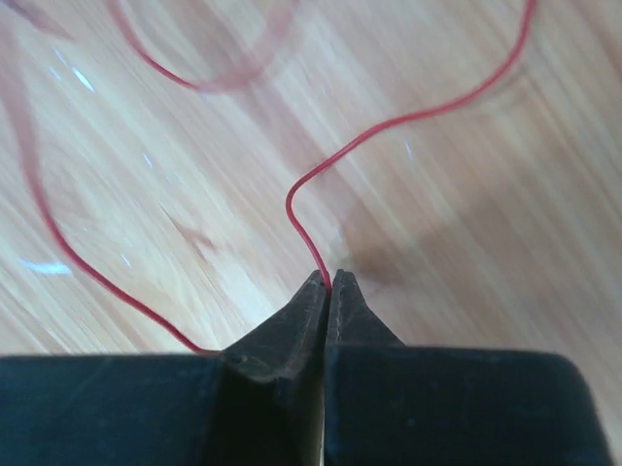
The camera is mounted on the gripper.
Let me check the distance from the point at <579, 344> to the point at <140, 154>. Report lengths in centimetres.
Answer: The Euclidean distance from the point at <579, 344> to the point at <140, 154> measures 17.7 cm.
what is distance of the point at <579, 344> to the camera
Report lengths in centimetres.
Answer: The range from the camera to the point at <579, 344> is 13.3 cm.
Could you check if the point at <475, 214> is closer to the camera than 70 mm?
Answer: No
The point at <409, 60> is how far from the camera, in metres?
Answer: The camera is separated from the point at <409, 60> by 0.119 m.
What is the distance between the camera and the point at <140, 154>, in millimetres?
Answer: The distance from the camera to the point at <140, 154> is 171 mm.
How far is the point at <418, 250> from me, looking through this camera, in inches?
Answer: From where the picture was taken, the point at <418, 250> is about 5.6 in away.
